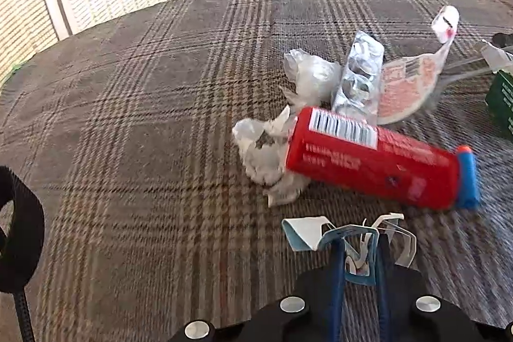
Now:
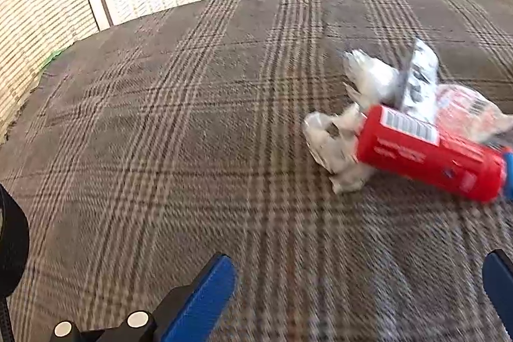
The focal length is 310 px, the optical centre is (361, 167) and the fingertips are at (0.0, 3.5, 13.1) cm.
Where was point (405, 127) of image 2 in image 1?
[337, 130]
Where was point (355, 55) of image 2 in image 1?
[292, 54]
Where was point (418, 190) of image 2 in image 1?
[361, 199]
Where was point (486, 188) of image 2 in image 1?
[438, 193]
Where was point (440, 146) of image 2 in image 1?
[380, 149]
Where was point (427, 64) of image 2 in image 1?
[369, 56]
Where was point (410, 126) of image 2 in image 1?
[343, 128]
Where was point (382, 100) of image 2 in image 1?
[320, 100]
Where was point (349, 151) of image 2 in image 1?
[281, 159]
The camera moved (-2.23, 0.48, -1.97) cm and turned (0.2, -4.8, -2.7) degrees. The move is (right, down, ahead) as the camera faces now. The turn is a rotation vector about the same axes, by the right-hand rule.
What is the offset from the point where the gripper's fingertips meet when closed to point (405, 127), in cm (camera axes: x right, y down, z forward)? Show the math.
In image 1: (337, 130)
Lens distortion: small
Without the rotation = (337, 130) rotated by (-0.2, 4.8, 2.7) degrees = (365, 131)
Disparity in x = 365 - 405 = -40 px
Pixels from centre = 365 - 361 = 4 px
Depth = (focal length * move right - pixels from centre * move ahead) / disparity = (310 * (-2.23) - 4 * (-1.97)) / (-40) = (-691.3 - (-7.88)) / (-40) = -683.42 / (-40) = 17.1 cm
Right of the camera = (x - centre x) * depth / focal length = (405 - 361) * 17.1 / 310 = 2.4 cm
Down from the camera = (y - centre y) * depth / focal length = (127 - 167) * 17.1 / 310 = -2.2 cm
Offset = (right, down, depth) - fingertips = (2.4, -2.2, 17.1) - (0.0, 3.5, 13.1) = (2.4, -5.7, 4.0) cm
Would the fingertips close on that exact spot? no
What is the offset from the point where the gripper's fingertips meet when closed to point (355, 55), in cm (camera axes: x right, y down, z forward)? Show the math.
In image 1: (292, 54)
Lens distortion: too large to triangulate
Depth ~ 23.9 cm
Right of the camera ~ -0.5 cm
Down from the camera ~ -9.0 cm
Offset = (right, down, depth) - fingertips = (-0.5, -9.0, 23.9) - (0.0, 3.5, 13.1) = (-0.5, -12.5, 10.8) cm
Would the fingertips close on that exact spot? no
